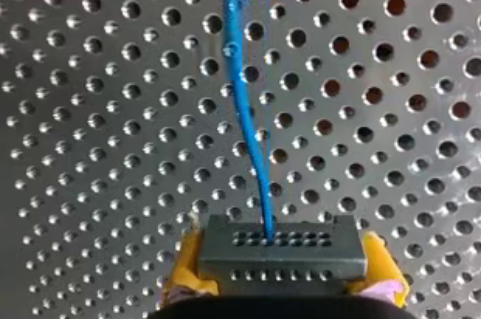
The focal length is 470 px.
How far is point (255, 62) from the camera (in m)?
0.22
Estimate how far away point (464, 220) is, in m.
0.24
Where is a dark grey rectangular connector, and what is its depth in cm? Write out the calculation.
Location: (303, 264)
Opposite edges: (200, 255), (363, 255)
Size in pixels = 363 − 200 = 163 px
Physical size ≈ 4.0 cm
Distance from the camera = focal length × physical size ÷ size in pixels = 470 × 4.0 ÷ 163 = 11.5 cm
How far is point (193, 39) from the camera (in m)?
0.23
